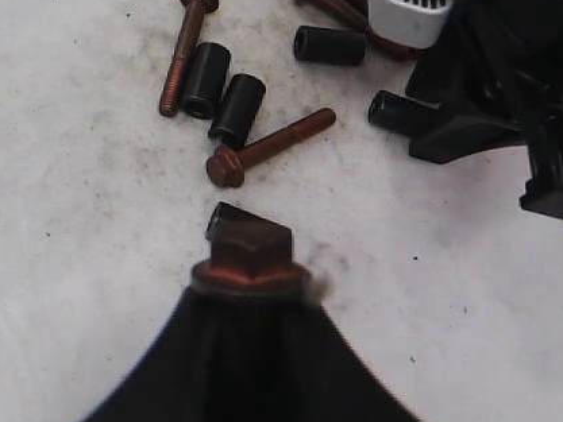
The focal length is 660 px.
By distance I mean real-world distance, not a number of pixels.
The distance separating the point at (77, 371) and the point at (261, 322) is roughly 0.172 m.
The range from the camera to the point at (77, 371) is 0.254 m.
Measured from the camera, the point at (261, 322) is 0.105 m away.
The vector from the point at (266, 322) to the point at (209, 217) has a length of 0.192 m.
From the viewpoint of this photo, the point at (16, 375) is 0.246 m away.
The camera sees the point at (273, 16) at a depth of 0.348 m.
With the point at (266, 322) set to zero depth, the point at (209, 217) sits at 0.189 m.
